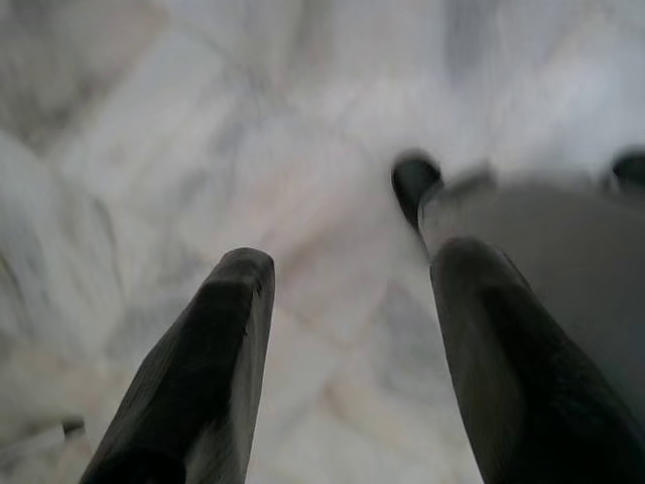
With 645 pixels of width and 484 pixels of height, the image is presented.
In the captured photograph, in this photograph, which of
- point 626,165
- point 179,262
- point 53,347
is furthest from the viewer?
point 53,347

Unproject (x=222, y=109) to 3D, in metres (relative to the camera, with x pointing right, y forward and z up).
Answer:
(-0.153, 0.606, 0.195)

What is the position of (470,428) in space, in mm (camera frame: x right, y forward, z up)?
(30, 85, -39)

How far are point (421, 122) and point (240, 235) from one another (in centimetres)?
31.7

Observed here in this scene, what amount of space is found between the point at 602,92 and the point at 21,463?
1219mm

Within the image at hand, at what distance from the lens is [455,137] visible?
57.8cm

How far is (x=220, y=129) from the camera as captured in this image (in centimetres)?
61.2

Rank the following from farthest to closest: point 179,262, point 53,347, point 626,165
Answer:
1. point 53,347
2. point 179,262
3. point 626,165

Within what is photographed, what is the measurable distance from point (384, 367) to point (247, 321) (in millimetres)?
615

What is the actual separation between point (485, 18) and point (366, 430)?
63.5 cm

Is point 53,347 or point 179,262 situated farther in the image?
point 53,347

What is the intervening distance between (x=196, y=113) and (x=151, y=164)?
0.352 ft

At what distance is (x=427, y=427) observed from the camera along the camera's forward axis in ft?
2.137

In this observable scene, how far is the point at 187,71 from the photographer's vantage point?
0.602 metres

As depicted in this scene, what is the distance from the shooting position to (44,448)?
786 millimetres

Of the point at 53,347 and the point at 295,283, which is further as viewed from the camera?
the point at 53,347

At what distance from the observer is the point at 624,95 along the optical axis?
1.798ft

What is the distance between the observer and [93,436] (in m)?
0.792

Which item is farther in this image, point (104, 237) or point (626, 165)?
point (104, 237)

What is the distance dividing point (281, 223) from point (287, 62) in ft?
0.763

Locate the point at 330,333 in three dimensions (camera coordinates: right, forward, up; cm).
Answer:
(0.7, 65.0, -14.5)

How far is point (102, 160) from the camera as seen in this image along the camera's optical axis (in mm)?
643

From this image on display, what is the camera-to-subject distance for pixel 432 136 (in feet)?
1.907
